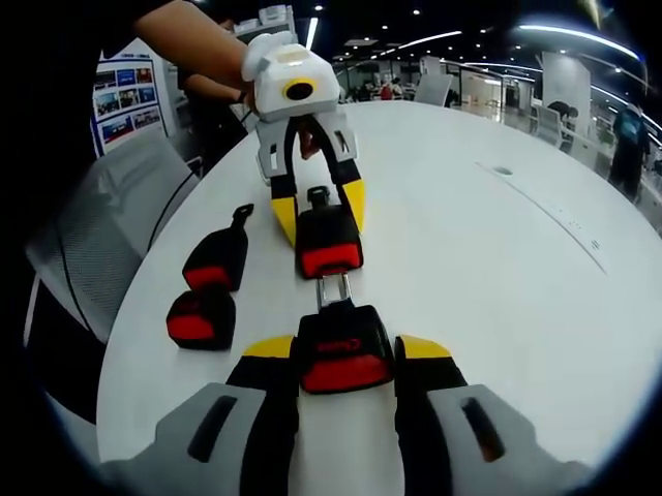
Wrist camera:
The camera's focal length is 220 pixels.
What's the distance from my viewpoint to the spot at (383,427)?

The depth is 86 millimetres.

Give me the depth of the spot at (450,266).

Approximately 171 millimetres.

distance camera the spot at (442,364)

74 millimetres from the camera.

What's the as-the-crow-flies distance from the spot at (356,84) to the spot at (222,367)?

Around 6476 millimetres, point to point.

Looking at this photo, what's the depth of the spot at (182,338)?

I'd say 116 millimetres.

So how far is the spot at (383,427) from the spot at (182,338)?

Around 141 millimetres, point to point.

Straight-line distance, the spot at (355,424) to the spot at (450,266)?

My estimate is 144 millimetres.

